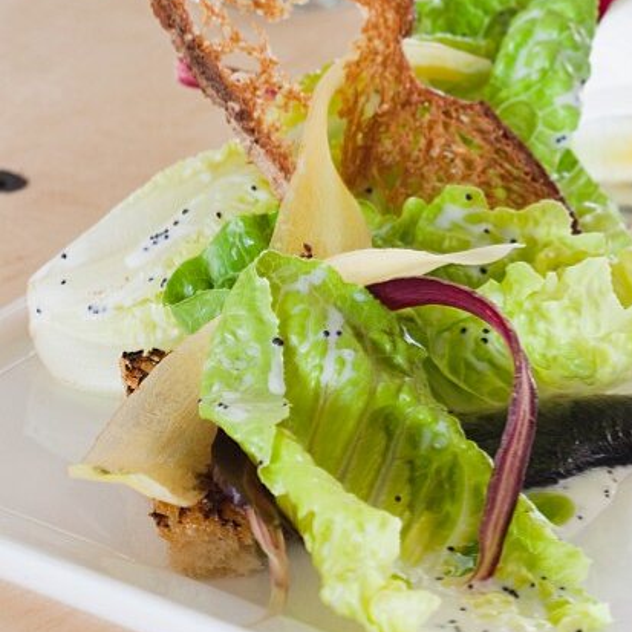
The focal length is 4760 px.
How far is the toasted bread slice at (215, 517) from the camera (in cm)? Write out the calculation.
Edges: (128, 352), (224, 578)
Actual span ≈ 4.5 cm
Span in pixels = √((224 - 128)² + (578 - 352)²) = 246 px
Distance = focal length · actual span / span in pixels = 4760 · 4.5 / 246 = 87.1 cm
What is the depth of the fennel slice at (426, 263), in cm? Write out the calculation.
Edges: (335, 272), (514, 243)
Actual span ≈ 3.4 cm
Span in pixels = √((514 - 335)² + (272 - 243)²) = 181 px
Distance = focal length · actual span / span in pixels = 4760 · 3.4 / 181 = 89.4 cm
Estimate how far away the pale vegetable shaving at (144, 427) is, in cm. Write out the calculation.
Edges: (214, 322), (96, 481)
Actual span ≈ 3.7 cm
Span in pixels = √((214 - 96)² + (481 - 322)²) = 198 px
Distance = focal length · actual span / span in pixels = 4760 · 3.7 / 198 = 88.9 cm
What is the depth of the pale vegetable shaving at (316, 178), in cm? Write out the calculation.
Edges: (334, 63), (364, 249)
Actual span ≈ 3.6 cm
Span in pixels = √((364 - 334)² + (249 - 63)²) = 188 px
Distance = focal length · actual span / span in pixels = 4760 · 3.6 / 188 = 91.1 cm
